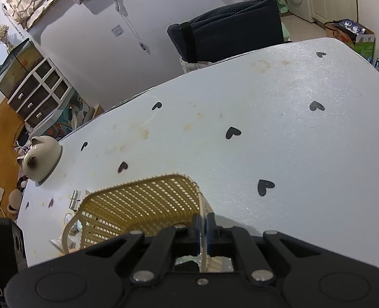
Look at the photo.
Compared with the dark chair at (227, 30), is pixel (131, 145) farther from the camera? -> No
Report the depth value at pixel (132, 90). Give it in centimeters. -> 121.7 centimeters
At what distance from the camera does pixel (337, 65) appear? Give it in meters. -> 0.329 meters
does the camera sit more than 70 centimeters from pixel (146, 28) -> Yes
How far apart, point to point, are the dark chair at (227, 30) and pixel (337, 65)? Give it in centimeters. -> 36.1 centimeters
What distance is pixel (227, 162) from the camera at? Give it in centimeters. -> 31.5 centimeters
